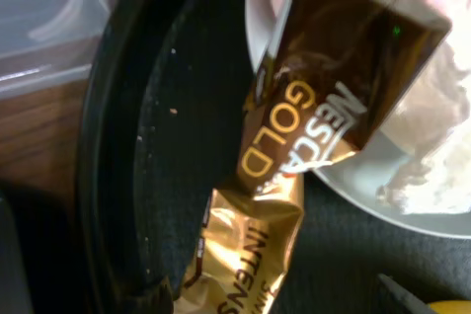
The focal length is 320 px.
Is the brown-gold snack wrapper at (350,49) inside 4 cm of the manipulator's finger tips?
no
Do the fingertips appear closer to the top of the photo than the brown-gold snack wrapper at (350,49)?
no
